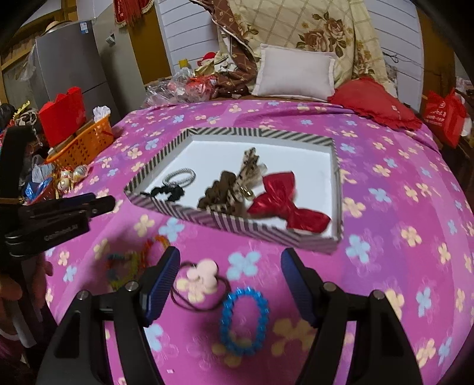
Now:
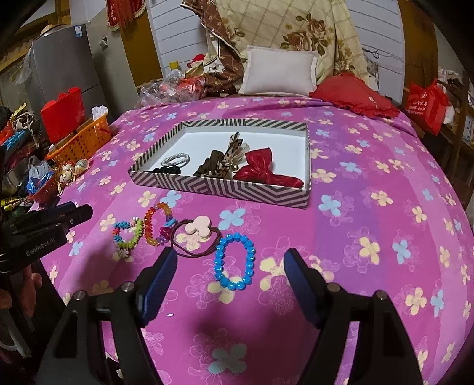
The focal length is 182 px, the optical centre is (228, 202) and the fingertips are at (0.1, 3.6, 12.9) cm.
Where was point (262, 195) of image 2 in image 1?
[282, 239]
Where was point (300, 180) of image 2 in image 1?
[327, 216]
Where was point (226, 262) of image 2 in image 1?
[235, 321]
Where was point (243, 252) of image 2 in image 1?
[255, 311]
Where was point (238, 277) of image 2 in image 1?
[247, 341]
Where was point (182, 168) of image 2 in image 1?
[186, 188]
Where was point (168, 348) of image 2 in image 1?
out of view
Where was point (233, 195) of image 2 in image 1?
[246, 234]
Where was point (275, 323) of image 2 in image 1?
out of view
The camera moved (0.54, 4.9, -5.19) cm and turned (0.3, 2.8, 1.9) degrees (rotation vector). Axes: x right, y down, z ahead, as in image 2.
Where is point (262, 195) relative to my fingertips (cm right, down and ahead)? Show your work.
In image 1: (282, 239)
Lens distortion: small
Corrected for the turn = (282, 239) rotated by (-0.3, -2.8, -1.9) degrees = (274, 238)
Shift in y = 238 - 195 = 43 px
Pixels from centre = 238 - 202 = 36 px
Depth = (focal length × move down - pixels from centre × move ahead) / shift = (182 × 4.9 - 36 × (-5.19)) / 43 = (891.8 - (-186.84)) / 43 = 1078.64 / 43 = 25.1 cm
Right of the camera = (x - centre x) × depth / focal length = (262 - 228) × 25.1 / 182 = 4.7 cm
Down from the camera = (y - centre y) × depth / focal length = (195 - 202) × 25.1 / 182 = -1.0 cm
Offset = (right, down, depth) - fingertips = (4.7, -1.0, 25.1) - (0.1, 3.6, 12.9) = (4.6, -4.6, 12.2) cm
Between the fingers? no
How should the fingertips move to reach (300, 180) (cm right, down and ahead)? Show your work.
In image 1: (327, 216)
Lens distortion: too large to triangulate
Depth by eye ≈ 25.9 cm
Right of the camera ≈ 11.0 cm
Down from the camera ≈ -3.4 cm
Offset = (right, down, depth) - fingertips = (11.0, -3.4, 25.9) - (0.1, 3.6, 12.9) = (10.9, -7.0, 13.0) cm
Between the fingers? no
